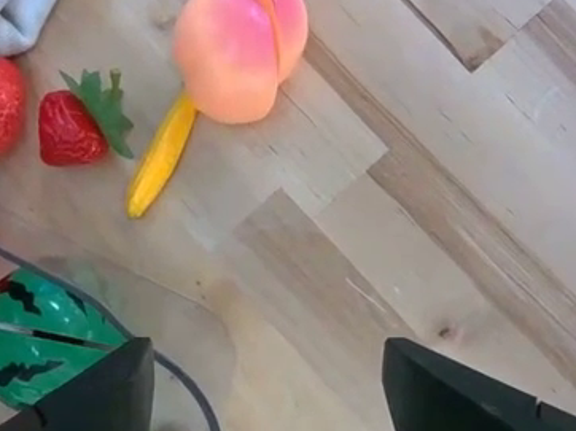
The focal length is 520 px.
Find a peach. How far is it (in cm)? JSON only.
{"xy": [241, 26], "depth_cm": 18.3}
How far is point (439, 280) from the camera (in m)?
0.220
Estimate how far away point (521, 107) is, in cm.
20.9
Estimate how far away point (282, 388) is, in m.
0.234
